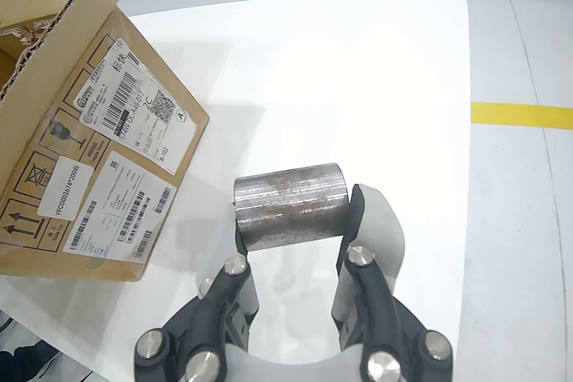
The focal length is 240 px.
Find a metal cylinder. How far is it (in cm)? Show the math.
Pixel: (299, 205)
Edges: (236, 215), (348, 197)
Span in pixels = √((348 − 236)² + (215 − 197)²) = 113 px
Actual span ≈ 4.9 cm
Distance from the camera = focal length × actual span ÷ span in pixels = 240 × 4.9 ÷ 113 = 10.4 cm
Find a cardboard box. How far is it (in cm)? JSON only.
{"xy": [96, 131], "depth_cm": 20.6}
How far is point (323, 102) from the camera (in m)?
0.307
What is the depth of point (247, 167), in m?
0.301
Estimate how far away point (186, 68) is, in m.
0.385
